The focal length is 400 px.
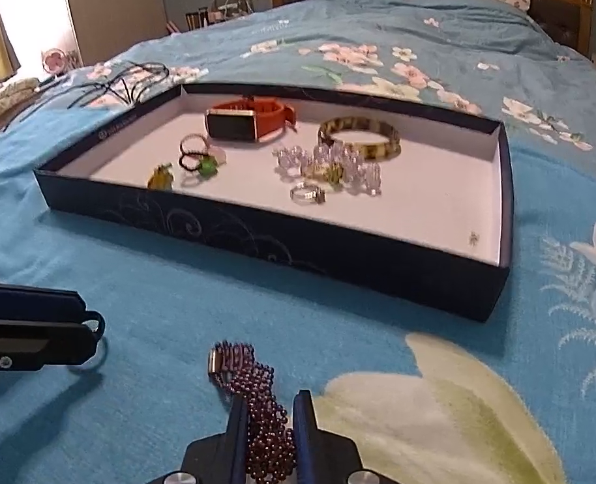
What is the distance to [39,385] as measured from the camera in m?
0.139

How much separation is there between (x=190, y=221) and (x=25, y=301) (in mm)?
91

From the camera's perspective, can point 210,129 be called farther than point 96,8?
No

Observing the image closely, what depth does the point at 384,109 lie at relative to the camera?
30.7 centimetres

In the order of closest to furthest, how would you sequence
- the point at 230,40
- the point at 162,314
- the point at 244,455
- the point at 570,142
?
the point at 244,455, the point at 162,314, the point at 570,142, the point at 230,40

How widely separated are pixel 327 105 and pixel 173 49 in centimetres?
103.0

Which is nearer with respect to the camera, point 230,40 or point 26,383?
point 26,383

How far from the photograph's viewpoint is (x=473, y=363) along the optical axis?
14.4cm

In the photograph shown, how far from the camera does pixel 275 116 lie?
302mm

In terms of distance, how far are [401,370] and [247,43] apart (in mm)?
1043

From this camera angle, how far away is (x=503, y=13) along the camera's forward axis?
1.409 metres

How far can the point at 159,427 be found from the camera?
12.6 centimetres

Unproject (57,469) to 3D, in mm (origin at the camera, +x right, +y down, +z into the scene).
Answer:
(-88, 81, 110)

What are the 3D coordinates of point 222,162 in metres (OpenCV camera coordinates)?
(-0.053, -0.057, 0.278)

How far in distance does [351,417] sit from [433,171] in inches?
7.44

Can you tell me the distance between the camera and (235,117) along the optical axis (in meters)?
0.293

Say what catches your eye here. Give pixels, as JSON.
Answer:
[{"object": "purple beaded bracelet", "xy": [258, 405]}]

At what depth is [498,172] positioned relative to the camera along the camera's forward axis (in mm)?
243
